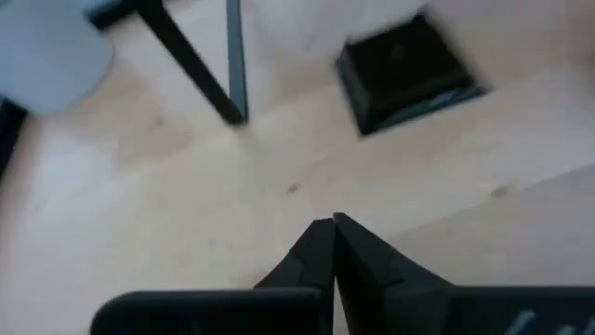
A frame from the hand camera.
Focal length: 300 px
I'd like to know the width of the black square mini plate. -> 57 mm
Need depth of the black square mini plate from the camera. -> 154 mm
